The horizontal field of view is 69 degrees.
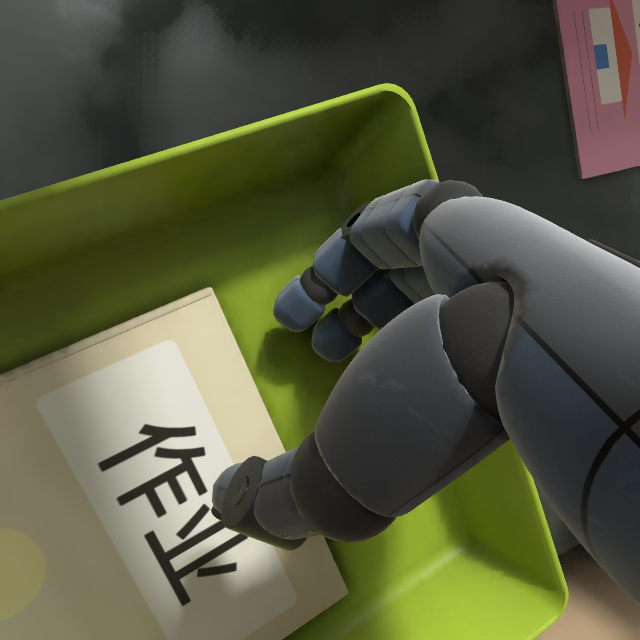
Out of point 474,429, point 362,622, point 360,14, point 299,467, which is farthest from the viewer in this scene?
point 360,14

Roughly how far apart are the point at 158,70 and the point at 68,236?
0.590 ft

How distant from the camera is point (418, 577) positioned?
0.221 meters

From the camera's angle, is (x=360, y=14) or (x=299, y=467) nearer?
(x=299, y=467)

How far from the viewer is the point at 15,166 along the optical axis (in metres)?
0.255

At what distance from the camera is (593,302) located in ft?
0.192

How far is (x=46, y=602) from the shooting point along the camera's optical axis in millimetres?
163

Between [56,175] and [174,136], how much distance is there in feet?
0.230

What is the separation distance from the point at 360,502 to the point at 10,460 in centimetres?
13.4

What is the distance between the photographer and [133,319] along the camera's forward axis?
16.7 cm

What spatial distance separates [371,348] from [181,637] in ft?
0.544

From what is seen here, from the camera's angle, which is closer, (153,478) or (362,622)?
(153,478)

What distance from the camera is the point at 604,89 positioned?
395 mm

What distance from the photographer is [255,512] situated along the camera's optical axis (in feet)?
0.339

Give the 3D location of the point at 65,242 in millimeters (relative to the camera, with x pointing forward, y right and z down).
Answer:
(149, -81, -25)

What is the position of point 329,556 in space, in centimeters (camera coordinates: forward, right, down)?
(20.0, 0.4, 10.1)

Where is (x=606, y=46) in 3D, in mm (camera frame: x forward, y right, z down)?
(392, 241, -230)

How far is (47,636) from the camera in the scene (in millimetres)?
163

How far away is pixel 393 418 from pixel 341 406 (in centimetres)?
1.1

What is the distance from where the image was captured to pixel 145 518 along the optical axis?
0.172 metres

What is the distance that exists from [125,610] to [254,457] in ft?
0.356

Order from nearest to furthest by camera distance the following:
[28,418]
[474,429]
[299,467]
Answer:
[474,429], [299,467], [28,418]

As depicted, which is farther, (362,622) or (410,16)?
(410,16)
